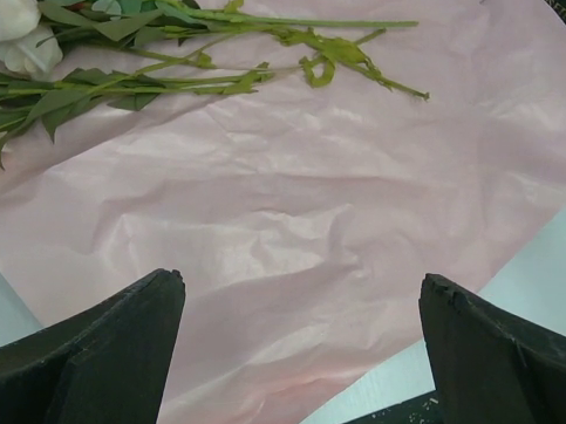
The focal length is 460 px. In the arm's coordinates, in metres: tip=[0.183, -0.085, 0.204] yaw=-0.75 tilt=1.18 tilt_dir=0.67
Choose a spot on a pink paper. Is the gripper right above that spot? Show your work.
Pink paper: pixel (304, 206)
Where the gripper would land: (207, 319)
Offset right in the picture ~ 0.070 m
Offset up in the picture ~ 0.089 m
Picture right, in the arm's axes = (cos(yaw), sin(yaw)) = (cos(-0.75), sin(-0.75)) = (0.732, -0.682)
Picture up, in the arm's axes = (-sin(yaw), cos(yaw)) = (0.682, 0.732)
Move = offset right * picture right + offset up * picture up = 0.070 * (0.732, -0.682) + 0.089 * (0.682, 0.732) = (0.112, 0.017) m
Target = tip + move = (0.183, -0.085) + (0.112, 0.017) = (0.295, -0.068) m
Length of the move = sqrt(0.112**2 + 0.017**2) = 0.113 m
Lined up (within 0.02 m)? 0.113 >= 0.02, so no
